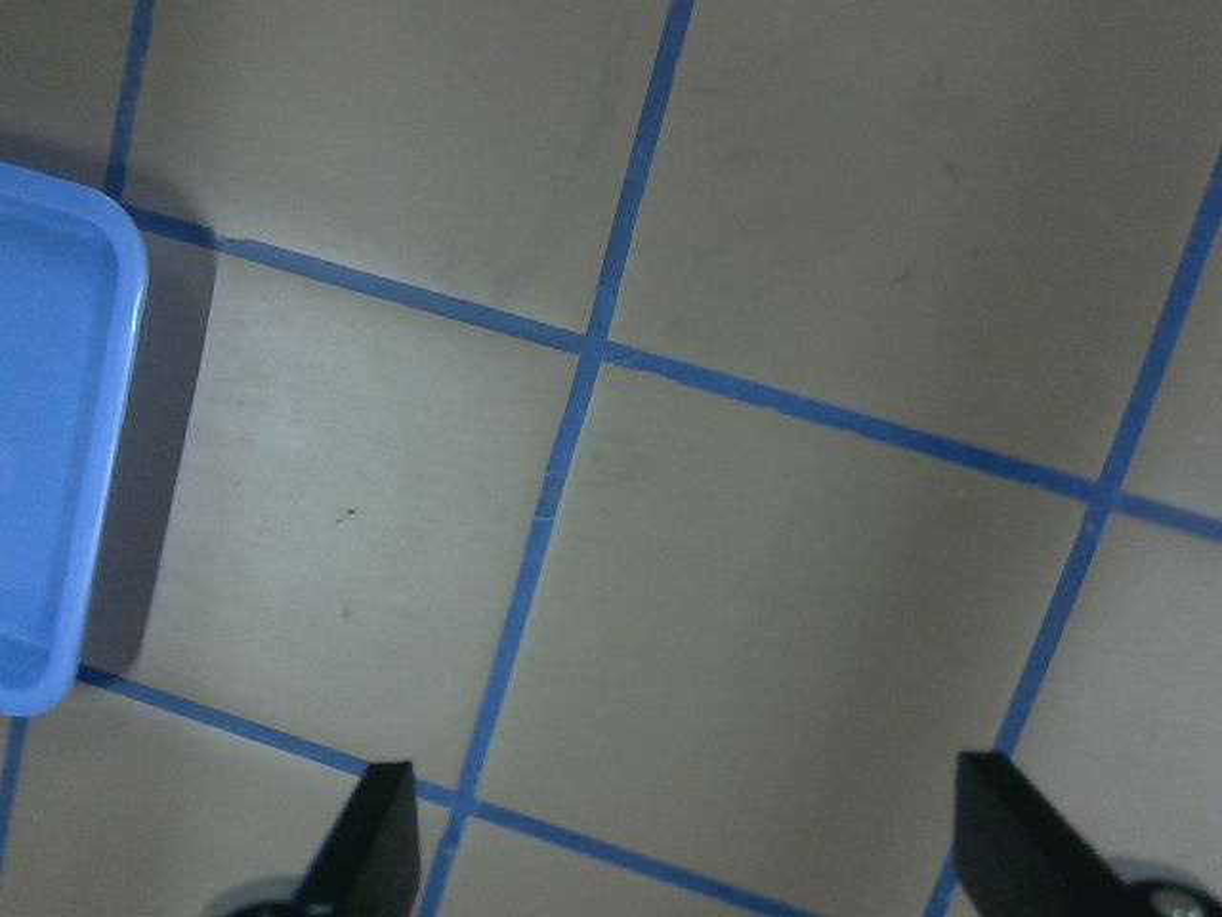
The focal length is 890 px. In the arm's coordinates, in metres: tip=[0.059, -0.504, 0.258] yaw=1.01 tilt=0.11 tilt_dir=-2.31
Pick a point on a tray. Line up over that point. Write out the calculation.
Tray: pixel (111, 383)
Where the gripper would land: (703, 529)
Error right in the picture ≈ -0.269 m
Error up in the picture ≈ 0.075 m
Picture right, in the arm's axes = (cos(yaw), sin(yaw)) = (cos(1.01), sin(1.01)) = (0.532, 0.847)
Picture up, in the arm's axes = (-sin(yaw), cos(yaw)) = (-0.847, 0.532)
Move = error right * picture right + error up * picture up = -0.269 * (0.532, 0.847) + 0.075 * (-0.847, 0.532) = (-0.207, -0.188) m
New position = tip + move = (0.059, -0.504) + (-0.207, -0.188) = (-0.148, -0.692) m
Distance to move = sqrt((-0.207)^2 + (-0.188)^2) = 0.280 m
Lined up to begin with (within 0.02 m)? 0.280 >= 0.02, so no
